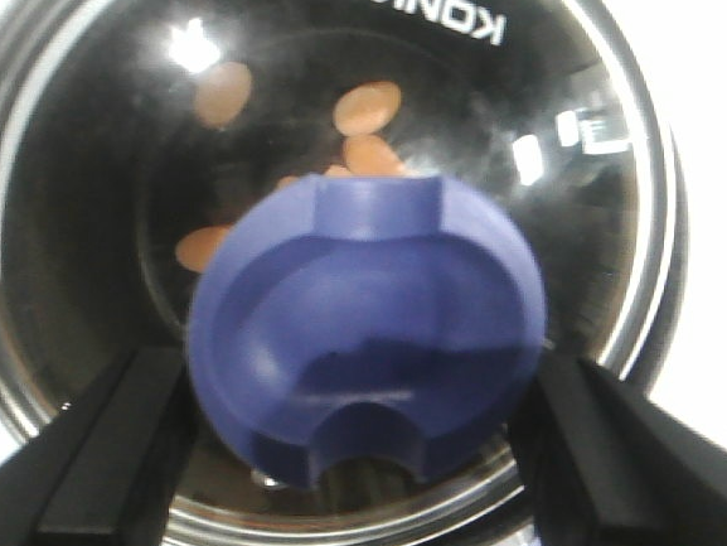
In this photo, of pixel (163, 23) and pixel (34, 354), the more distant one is pixel (163, 23).
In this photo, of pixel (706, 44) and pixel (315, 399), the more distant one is pixel (706, 44).
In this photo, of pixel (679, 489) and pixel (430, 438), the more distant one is pixel (430, 438).
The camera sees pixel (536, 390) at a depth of 104 mm.
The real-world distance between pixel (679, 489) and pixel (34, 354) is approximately 139 mm.
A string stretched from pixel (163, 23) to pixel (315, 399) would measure 123 mm.
